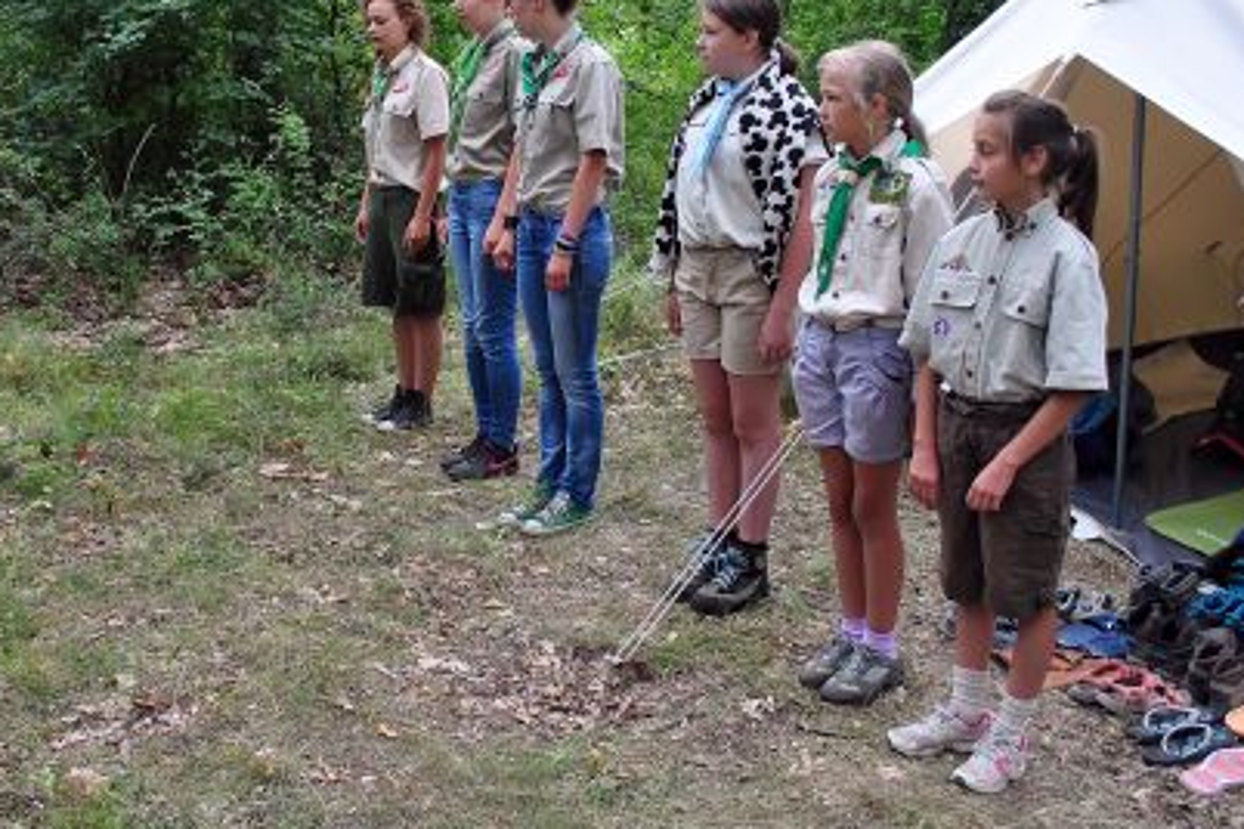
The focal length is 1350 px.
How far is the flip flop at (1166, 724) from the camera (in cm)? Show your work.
Opposite edges: (1133, 738), (1212, 713)
True size: about 21.0 cm
Apparent size = sqrt((1212 - 1133)^2 + (738 - 713)^2) = 83 px
Depth = focal length * true size / apparent size = 1350 * 21.0 / 83 = 341.6 cm
